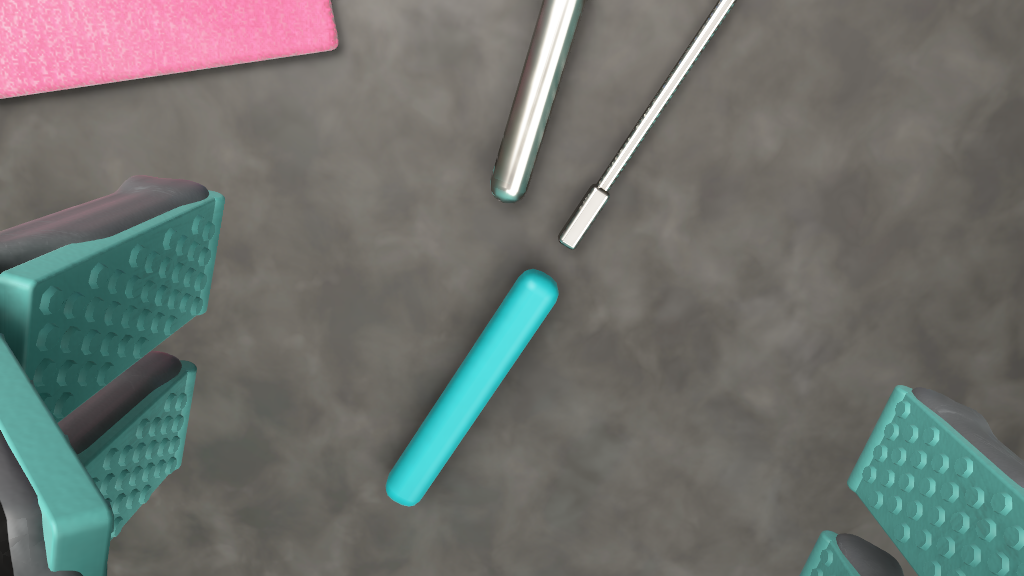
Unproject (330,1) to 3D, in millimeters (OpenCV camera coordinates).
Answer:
(-98, -154, 398)

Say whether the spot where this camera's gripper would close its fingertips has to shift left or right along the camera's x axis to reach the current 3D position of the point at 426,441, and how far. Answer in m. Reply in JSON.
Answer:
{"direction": "left", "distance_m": 0.056}

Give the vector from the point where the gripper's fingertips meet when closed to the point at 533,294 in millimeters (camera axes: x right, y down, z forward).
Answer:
(10, -20, 299)

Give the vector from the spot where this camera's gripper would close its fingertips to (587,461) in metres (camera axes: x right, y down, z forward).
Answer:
(0.047, 0.092, 0.363)

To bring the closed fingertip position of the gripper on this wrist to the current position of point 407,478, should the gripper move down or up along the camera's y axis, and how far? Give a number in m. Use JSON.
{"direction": "down", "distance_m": 0.097}

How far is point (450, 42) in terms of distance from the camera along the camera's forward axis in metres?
0.409

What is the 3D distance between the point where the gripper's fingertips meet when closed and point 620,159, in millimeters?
313

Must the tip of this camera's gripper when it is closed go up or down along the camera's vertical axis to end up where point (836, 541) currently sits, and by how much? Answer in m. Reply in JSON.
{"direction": "down", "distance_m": 0.021}

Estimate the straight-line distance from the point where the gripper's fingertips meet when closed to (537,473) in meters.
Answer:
0.380

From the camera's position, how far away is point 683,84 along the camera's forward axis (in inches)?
16.29

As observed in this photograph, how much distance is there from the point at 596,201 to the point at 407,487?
0.215 m

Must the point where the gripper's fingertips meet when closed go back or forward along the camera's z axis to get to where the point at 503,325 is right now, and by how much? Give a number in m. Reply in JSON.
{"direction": "forward", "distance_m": 0.307}

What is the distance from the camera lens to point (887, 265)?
1.459ft

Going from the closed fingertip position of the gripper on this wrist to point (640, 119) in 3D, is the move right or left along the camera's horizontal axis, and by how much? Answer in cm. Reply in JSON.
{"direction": "right", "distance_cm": 6.9}

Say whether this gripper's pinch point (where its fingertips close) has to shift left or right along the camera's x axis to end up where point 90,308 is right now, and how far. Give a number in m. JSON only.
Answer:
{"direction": "left", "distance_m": 0.050}

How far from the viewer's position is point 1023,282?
0.447 metres

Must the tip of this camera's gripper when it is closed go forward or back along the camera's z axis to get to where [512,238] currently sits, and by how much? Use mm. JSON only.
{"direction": "forward", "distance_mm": 316}

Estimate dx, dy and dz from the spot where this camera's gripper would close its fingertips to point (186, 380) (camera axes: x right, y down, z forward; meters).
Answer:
(-0.056, -0.008, -0.005)
